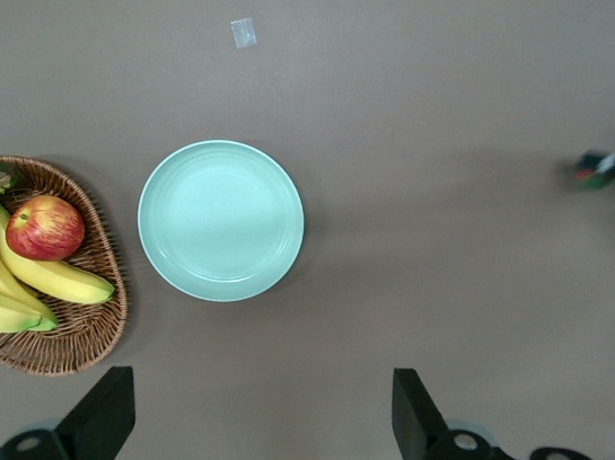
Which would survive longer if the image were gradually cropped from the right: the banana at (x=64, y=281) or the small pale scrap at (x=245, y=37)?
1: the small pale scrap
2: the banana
2
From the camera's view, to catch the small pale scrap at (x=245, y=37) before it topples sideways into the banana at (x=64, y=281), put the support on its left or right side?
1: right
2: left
2
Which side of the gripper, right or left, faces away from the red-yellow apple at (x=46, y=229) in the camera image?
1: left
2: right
2
